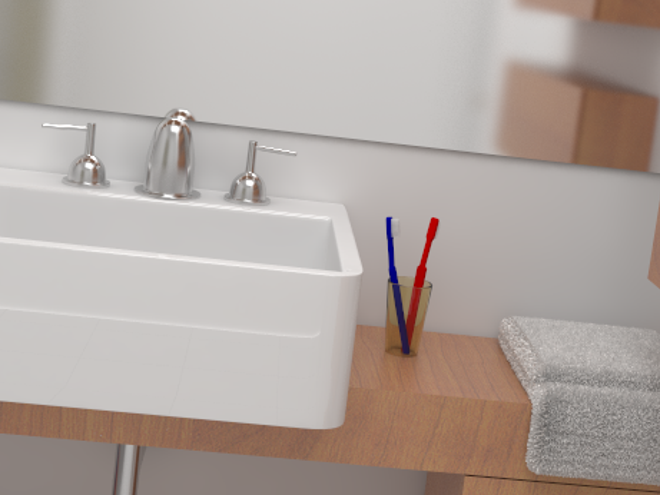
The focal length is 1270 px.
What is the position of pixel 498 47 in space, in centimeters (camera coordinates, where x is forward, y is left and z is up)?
(219, -30, 35)

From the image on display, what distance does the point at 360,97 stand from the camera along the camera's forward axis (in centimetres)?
220

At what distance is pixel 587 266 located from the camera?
2.29 m

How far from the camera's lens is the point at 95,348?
1721 mm

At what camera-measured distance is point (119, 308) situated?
171 centimetres

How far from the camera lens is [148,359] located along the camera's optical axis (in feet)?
5.67

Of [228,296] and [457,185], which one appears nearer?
[228,296]

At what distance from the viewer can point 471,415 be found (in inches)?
77.3

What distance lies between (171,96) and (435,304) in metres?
0.60

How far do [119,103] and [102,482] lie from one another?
691 millimetres

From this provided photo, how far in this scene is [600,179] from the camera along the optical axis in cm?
226

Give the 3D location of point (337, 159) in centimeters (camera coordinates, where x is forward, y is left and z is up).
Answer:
(223, -1, 16)

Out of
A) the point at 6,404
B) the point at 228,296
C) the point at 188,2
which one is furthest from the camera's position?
the point at 188,2

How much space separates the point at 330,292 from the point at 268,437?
1.12 feet

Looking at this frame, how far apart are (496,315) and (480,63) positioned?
46 centimetres

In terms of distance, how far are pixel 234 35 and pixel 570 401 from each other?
0.83 metres

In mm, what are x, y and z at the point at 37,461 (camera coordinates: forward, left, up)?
(2330, 523, -382)

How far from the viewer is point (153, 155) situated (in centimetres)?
211

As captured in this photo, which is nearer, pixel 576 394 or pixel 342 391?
pixel 342 391

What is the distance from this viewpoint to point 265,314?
1.72 m

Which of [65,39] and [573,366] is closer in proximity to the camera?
[573,366]

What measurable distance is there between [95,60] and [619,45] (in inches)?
35.8

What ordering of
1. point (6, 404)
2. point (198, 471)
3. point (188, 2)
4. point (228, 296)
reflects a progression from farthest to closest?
point (198, 471) > point (188, 2) > point (6, 404) > point (228, 296)
